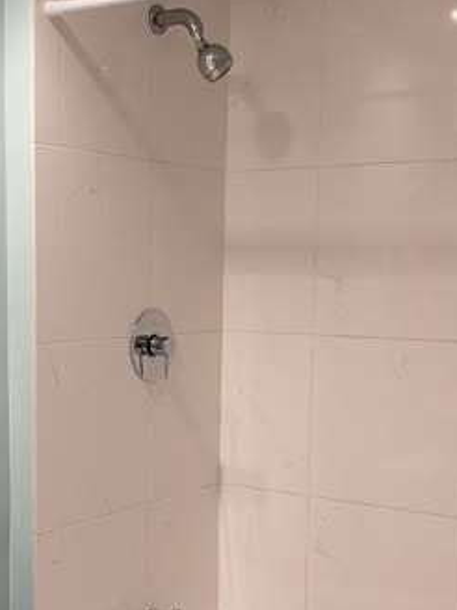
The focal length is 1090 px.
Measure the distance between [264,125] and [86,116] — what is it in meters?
0.62

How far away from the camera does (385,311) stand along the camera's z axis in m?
2.77

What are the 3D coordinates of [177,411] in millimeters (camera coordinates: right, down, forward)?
(-135, 282, 2844)

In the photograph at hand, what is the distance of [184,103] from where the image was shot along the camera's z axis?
9.32 ft

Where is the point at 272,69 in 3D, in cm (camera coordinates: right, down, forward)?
(11, -62, 296)

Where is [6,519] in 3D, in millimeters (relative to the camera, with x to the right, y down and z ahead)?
(-506, 488, 2425)

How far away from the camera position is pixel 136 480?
269 centimetres

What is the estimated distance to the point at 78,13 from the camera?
8.15 feet

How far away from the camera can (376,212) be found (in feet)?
9.17

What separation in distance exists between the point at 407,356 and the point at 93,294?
804mm

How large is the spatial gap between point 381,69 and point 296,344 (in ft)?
2.38

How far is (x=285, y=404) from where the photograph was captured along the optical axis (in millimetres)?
2933

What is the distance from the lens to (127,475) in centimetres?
266

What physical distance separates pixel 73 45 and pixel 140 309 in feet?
2.10

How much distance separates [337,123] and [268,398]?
2.44ft

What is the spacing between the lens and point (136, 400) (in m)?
2.68

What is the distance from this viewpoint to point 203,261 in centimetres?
294

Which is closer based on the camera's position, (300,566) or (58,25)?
(58,25)

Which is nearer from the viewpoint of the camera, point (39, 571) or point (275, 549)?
point (39, 571)

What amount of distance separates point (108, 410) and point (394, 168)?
0.93 meters

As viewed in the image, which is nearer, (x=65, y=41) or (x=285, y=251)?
(x=65, y=41)
